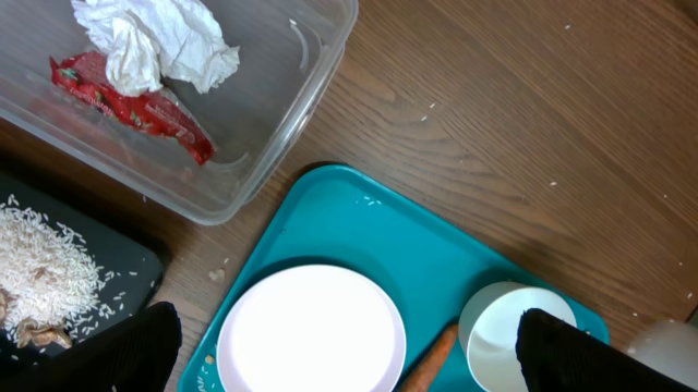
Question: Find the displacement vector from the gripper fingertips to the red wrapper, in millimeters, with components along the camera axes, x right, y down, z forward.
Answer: (-162, -101, 187)

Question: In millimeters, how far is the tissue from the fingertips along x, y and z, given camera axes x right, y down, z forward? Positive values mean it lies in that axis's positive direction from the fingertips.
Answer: (-147, -156, 173)

